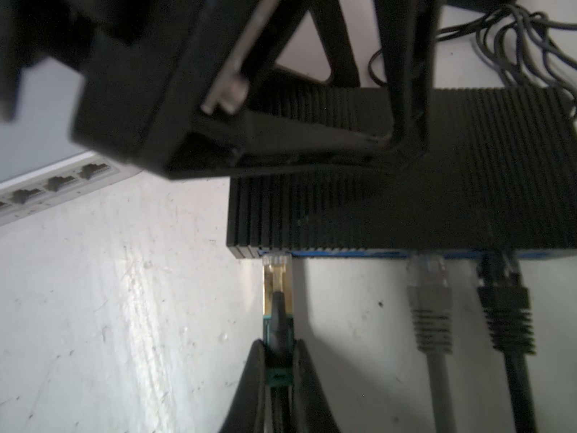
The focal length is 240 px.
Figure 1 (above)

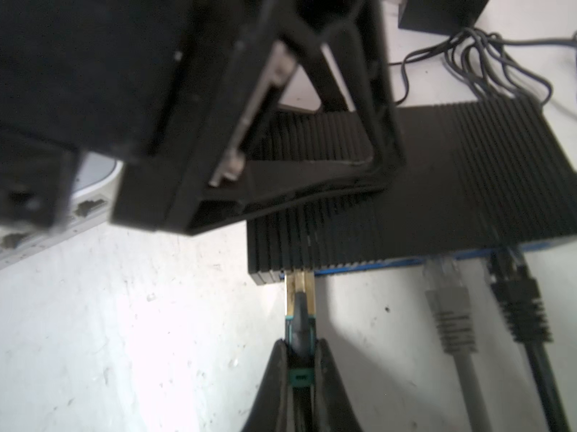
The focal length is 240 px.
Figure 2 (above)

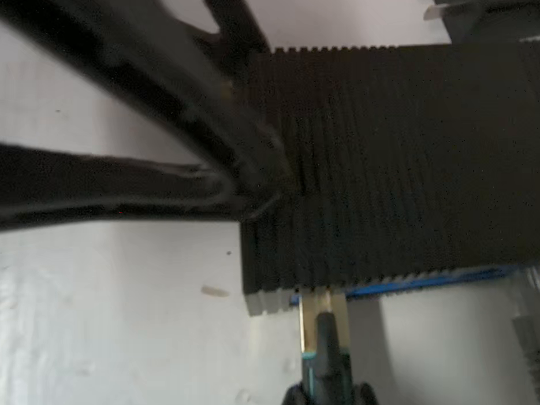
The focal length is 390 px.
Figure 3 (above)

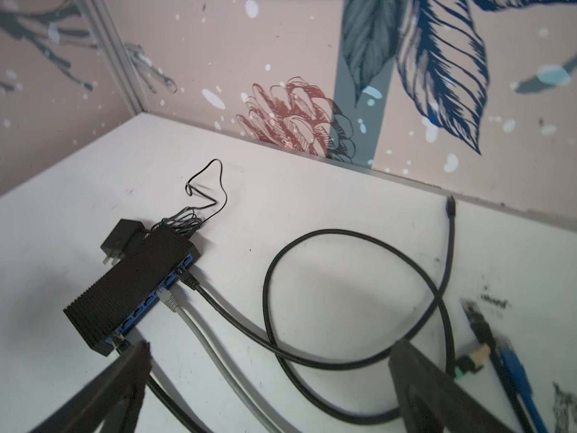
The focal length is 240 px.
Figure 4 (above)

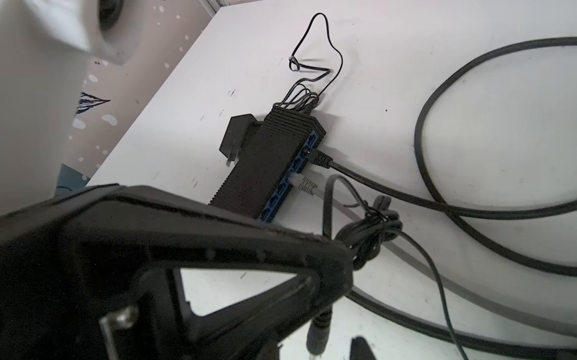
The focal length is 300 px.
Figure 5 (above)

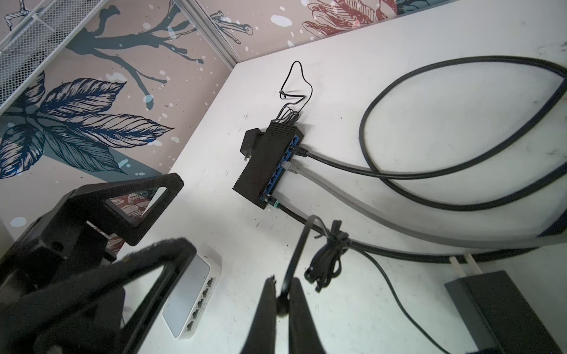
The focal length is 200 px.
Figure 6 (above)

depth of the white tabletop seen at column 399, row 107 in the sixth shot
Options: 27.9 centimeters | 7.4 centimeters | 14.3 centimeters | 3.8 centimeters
27.9 centimeters
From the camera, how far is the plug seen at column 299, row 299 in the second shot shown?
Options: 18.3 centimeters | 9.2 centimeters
9.2 centimeters
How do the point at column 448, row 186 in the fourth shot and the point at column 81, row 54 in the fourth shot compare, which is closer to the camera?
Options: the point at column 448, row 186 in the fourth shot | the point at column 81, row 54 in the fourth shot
the point at column 448, row 186 in the fourth shot
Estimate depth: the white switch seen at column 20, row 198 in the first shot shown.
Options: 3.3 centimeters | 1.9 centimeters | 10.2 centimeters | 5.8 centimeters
10.2 centimeters
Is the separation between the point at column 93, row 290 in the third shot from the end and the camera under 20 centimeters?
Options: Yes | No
No
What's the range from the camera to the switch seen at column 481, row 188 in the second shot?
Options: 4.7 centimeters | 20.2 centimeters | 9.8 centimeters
9.8 centimeters
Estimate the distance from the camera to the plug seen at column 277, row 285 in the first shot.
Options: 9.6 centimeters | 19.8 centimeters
9.6 centimeters
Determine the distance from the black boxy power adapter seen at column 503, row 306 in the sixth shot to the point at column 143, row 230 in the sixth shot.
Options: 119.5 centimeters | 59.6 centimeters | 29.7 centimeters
29.7 centimeters
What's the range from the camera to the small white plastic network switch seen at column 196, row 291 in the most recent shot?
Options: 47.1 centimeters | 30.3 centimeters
30.3 centimeters
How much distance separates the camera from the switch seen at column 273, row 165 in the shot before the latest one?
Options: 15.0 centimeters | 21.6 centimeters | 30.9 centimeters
30.9 centimeters
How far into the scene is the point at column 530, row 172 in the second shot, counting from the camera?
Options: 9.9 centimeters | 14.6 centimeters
9.9 centimeters
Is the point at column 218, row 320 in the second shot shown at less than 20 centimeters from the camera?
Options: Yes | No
Yes
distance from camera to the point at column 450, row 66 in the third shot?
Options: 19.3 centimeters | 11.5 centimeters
11.5 centimeters
